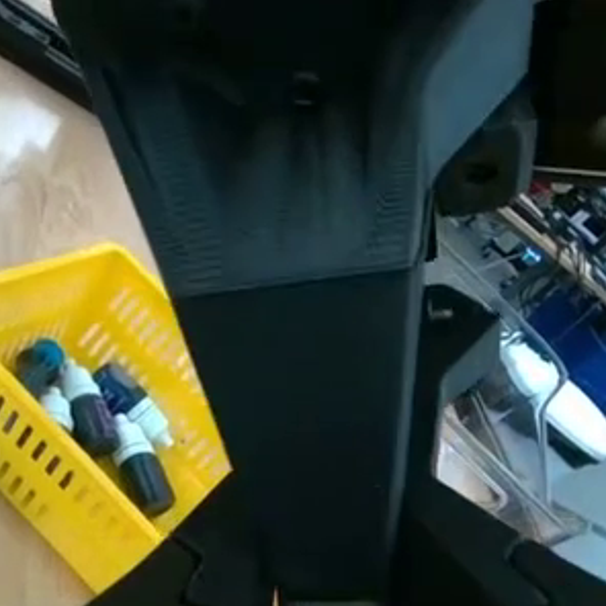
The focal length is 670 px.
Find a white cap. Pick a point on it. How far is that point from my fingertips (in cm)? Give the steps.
Where the fingertips would meet: at (320, 480), depth: about 10.9 cm
White cap: at (146, 416), depth: about 30.2 cm
Forward = object depth - fingertip depth = 30.2 - 10.9 = 19.3 cm
Right of the fingertips: about -6.1 cm
Down from the fingertips: about 0.4 cm
Total distance = sqrt(forward^2 + right^2 + down^2) = sqrt(19.3^2 + (-6.1)^2 + 0.4^2) = 20.2 cm
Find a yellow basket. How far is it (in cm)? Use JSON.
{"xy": [82, 299], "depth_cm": 31.2}
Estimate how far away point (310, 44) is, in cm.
6.0
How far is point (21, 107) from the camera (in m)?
0.453
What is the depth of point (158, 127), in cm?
6.5
